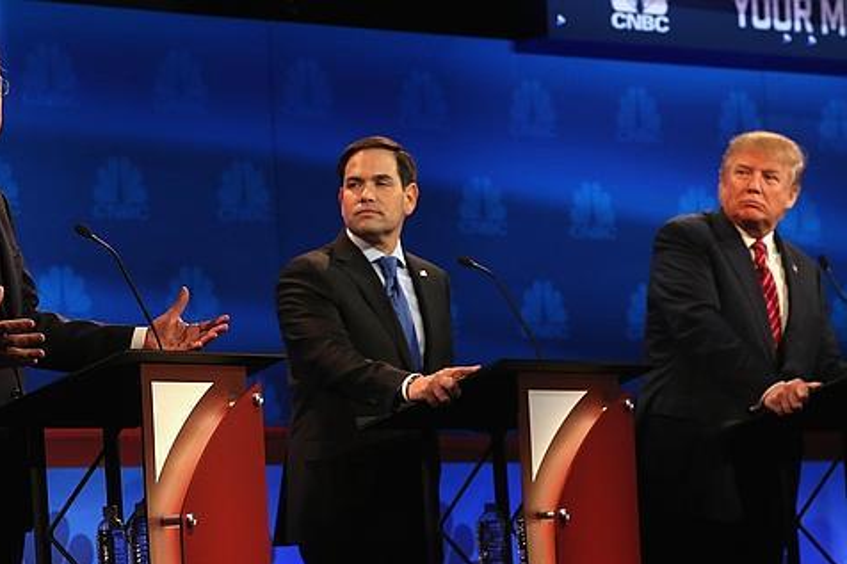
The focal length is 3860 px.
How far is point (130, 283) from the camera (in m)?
8.738
